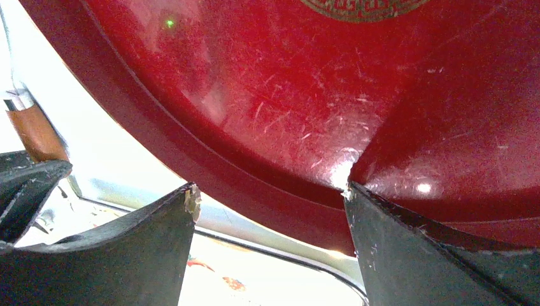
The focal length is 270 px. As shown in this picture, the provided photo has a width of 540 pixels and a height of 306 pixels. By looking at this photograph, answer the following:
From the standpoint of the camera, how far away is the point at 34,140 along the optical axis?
242mm

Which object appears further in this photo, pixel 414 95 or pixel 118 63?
pixel 118 63

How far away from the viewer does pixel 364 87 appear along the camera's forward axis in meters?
0.11

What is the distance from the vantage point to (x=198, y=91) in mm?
145

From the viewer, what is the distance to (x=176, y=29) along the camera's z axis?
5.02 inches

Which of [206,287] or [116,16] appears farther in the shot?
[206,287]

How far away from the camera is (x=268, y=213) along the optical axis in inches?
6.38

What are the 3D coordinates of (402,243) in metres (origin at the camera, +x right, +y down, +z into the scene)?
(0.040, 0.027, 0.083)

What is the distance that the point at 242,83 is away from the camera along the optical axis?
5.22 inches

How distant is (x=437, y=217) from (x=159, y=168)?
194mm

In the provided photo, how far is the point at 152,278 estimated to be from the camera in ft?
0.30

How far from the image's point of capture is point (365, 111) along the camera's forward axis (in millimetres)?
118

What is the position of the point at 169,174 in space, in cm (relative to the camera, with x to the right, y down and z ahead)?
(-8.2, 1.6, 22.0)

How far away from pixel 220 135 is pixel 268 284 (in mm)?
190

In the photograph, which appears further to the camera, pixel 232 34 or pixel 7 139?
pixel 7 139

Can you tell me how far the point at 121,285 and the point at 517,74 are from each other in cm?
13.7

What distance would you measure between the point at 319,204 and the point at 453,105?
0.280 ft
